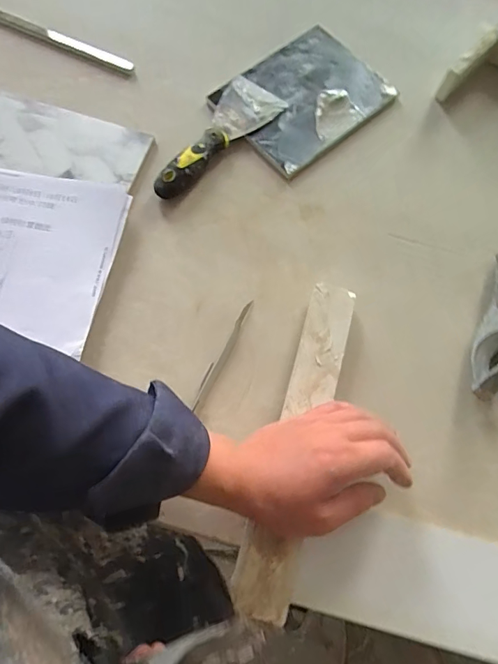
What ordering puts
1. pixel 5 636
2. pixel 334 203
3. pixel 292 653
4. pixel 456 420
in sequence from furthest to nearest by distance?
1. pixel 292 653
2. pixel 334 203
3. pixel 456 420
4. pixel 5 636

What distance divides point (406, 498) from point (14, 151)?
568 millimetres

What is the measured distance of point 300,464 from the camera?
1.053 feet

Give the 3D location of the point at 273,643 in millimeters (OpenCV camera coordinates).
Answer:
(62, 808, 1124)

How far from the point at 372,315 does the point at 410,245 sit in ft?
0.30

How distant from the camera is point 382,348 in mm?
454

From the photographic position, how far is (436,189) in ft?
1.66

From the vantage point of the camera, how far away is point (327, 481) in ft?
1.03

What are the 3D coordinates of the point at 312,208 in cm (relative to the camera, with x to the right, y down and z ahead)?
(7.2, -14.1, 49.3)

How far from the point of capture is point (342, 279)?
18.41 inches

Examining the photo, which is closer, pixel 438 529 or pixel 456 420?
pixel 438 529

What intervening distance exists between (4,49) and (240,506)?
2.169 feet

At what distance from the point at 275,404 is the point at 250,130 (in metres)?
0.32

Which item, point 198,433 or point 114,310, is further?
point 114,310

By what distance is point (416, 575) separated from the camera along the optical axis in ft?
1.24

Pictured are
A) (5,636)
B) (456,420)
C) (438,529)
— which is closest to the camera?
(5,636)

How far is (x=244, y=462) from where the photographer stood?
0.33 meters

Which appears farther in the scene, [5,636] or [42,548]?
[42,548]

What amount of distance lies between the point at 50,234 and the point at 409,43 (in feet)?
1.75

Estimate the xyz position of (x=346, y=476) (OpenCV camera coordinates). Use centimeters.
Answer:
(7.2, 10.6, 31.9)

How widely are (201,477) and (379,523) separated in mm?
180

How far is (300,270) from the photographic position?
0.47 metres

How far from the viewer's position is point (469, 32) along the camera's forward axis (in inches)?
22.17
